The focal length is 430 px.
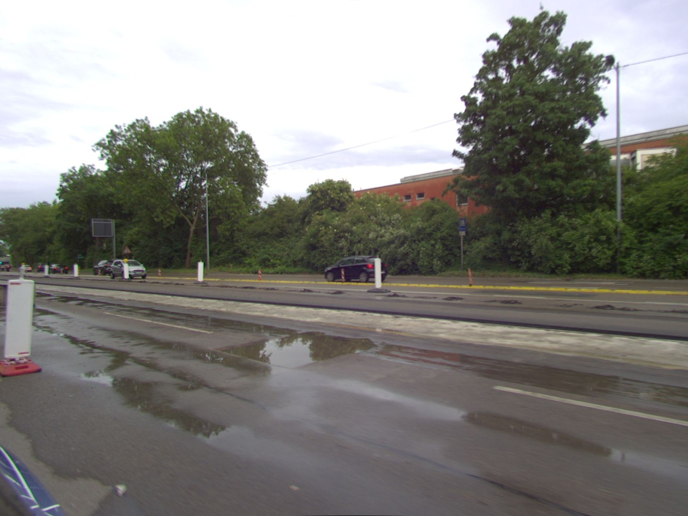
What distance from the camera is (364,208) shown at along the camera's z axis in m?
34.6

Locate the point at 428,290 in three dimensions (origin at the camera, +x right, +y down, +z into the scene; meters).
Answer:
(3.26, 1.23, 16.40)

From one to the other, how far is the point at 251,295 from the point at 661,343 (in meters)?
12.9

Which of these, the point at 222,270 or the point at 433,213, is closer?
the point at 433,213

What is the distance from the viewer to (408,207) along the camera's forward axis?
38614mm

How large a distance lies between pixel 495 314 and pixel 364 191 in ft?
112

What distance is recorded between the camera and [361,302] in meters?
12.7

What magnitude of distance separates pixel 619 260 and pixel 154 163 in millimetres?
42539

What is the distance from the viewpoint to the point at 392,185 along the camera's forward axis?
4002 centimetres

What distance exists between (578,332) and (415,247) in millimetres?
19998

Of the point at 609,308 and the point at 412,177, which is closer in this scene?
the point at 609,308

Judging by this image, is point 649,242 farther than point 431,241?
No

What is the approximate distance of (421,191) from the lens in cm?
3761

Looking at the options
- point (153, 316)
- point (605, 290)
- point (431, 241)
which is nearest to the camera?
point (153, 316)

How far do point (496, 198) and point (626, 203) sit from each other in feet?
21.2

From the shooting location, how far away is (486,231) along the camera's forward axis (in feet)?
85.6

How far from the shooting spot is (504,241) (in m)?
23.5

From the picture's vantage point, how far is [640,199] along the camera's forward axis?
62.1ft

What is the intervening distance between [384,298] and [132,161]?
4162cm

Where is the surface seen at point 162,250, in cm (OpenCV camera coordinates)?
(-2258, -88, 5414)

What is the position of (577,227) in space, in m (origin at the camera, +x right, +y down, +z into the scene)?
(11.51, -1.47, 20.81)

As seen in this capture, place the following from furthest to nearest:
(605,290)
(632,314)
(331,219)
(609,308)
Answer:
(331,219)
(605,290)
(609,308)
(632,314)

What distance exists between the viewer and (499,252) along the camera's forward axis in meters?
24.1
